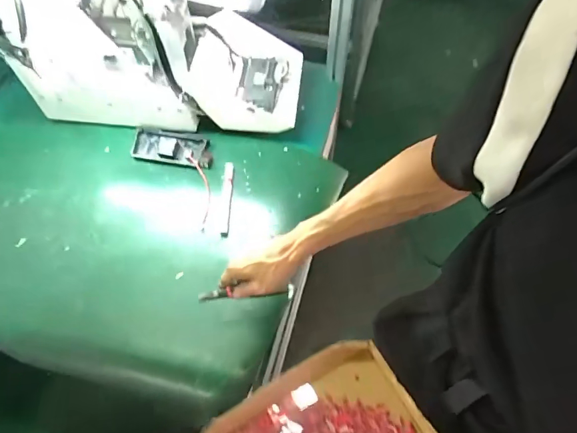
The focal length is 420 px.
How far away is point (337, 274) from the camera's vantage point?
1056mm

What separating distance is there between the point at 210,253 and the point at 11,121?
0.522m

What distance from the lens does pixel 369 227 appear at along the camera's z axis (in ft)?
1.750

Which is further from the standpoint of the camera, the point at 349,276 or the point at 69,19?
the point at 349,276

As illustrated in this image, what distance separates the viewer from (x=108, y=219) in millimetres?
837

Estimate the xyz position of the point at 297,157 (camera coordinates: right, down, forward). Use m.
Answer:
(0.020, -0.123, 0.881)

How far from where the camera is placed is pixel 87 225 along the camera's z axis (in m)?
0.825

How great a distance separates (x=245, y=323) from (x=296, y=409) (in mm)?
239

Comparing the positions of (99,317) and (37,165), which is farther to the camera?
(37,165)

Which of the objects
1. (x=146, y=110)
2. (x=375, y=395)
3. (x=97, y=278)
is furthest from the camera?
(x=146, y=110)

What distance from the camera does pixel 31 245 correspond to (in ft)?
2.559

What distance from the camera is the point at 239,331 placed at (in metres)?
0.691

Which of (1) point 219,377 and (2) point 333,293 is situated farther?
(2) point 333,293

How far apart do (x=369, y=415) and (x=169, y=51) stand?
2.301 ft

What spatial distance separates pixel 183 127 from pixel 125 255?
285 mm

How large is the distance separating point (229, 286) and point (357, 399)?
24.5 cm

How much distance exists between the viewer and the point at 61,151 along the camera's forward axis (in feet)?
2.924

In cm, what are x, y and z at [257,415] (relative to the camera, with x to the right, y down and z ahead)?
(-3.5, 22.2, 47.1)

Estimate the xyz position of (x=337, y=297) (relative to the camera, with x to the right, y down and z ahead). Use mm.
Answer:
(125, 207, 1077)

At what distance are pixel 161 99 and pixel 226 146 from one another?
153mm

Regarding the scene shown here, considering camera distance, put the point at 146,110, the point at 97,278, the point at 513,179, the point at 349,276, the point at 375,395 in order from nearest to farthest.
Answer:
1. the point at 513,179
2. the point at 375,395
3. the point at 97,278
4. the point at 146,110
5. the point at 349,276

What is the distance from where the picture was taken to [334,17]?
2.827 ft

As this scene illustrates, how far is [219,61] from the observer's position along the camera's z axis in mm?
901
